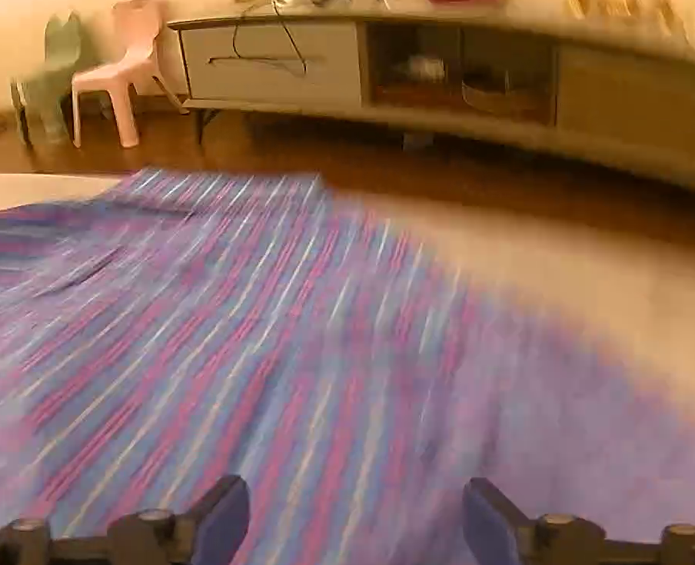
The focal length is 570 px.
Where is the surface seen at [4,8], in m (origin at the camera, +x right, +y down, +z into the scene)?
(-1.778, -1.509, 2.369)

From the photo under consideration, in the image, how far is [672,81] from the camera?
1128 mm

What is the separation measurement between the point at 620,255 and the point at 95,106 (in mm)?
2499

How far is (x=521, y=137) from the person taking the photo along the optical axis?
139.0 cm

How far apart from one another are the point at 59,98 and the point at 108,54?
29.6 centimetres

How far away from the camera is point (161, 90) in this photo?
7.278ft

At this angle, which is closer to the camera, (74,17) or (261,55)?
(261,55)

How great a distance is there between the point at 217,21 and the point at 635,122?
47.91 inches

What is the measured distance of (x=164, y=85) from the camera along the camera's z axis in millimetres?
2169

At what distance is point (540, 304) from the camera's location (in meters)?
0.318

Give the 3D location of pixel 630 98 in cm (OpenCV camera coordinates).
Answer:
(66.0, -45.9, 120.0)

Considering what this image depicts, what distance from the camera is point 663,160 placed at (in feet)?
4.036

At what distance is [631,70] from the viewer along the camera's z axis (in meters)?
1.167

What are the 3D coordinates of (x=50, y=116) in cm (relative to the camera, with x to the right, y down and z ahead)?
(-131.9, -78.5, 225.4)

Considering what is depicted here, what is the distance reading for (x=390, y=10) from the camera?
1.434 metres

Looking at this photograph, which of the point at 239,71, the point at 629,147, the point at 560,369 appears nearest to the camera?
the point at 560,369

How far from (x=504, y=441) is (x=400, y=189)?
129.4cm

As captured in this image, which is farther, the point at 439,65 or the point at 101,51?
the point at 101,51

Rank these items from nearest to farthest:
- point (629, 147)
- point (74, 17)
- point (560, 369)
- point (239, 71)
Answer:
point (560, 369)
point (629, 147)
point (239, 71)
point (74, 17)

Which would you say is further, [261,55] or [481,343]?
[261,55]

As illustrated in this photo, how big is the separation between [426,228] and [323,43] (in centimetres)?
129.0

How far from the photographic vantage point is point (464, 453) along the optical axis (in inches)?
9.17

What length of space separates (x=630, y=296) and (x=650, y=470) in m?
0.130
